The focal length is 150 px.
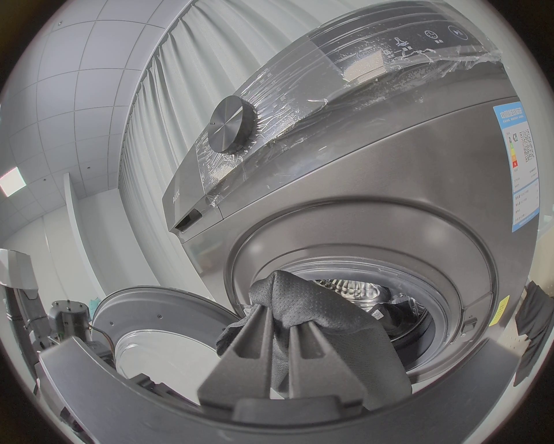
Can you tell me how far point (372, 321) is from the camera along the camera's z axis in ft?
0.218

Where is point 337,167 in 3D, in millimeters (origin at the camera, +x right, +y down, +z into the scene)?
(48, -43, 111)

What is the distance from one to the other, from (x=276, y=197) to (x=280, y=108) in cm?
8.2

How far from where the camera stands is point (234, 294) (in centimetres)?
29.0

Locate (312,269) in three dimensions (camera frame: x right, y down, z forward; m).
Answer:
(0.040, 0.055, 0.166)

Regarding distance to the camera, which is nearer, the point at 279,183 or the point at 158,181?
the point at 279,183

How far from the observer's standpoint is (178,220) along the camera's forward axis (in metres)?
0.262

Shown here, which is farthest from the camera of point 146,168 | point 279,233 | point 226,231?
point 146,168

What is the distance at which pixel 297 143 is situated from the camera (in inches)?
4.62

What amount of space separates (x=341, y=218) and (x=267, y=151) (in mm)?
92

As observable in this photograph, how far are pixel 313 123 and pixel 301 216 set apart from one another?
3.45 inches

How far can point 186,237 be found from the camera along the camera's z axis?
11.44 inches

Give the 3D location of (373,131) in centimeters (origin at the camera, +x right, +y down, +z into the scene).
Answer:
(7.0, -6.5, 8.8)

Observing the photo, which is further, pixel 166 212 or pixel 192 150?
pixel 166 212

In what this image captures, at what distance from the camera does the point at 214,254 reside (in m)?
0.254

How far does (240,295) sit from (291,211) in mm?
225

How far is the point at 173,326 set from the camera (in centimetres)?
22.0

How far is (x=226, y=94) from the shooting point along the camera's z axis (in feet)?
2.238

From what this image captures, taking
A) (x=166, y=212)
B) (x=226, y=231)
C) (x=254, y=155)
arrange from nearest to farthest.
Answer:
(x=254, y=155)
(x=226, y=231)
(x=166, y=212)

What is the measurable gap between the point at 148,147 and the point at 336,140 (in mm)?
2024

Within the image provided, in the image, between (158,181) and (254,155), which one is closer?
(254,155)

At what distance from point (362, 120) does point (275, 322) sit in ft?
0.469

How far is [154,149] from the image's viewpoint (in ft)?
3.816
